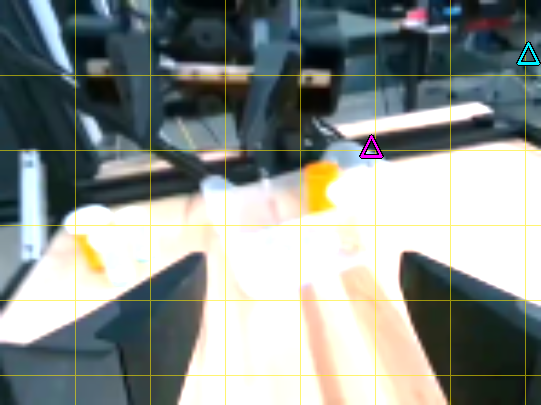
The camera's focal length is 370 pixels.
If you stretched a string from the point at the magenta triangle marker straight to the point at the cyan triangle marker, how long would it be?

3.137 metres.

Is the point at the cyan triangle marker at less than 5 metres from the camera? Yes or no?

Yes.

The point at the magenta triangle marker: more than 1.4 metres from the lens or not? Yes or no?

No.

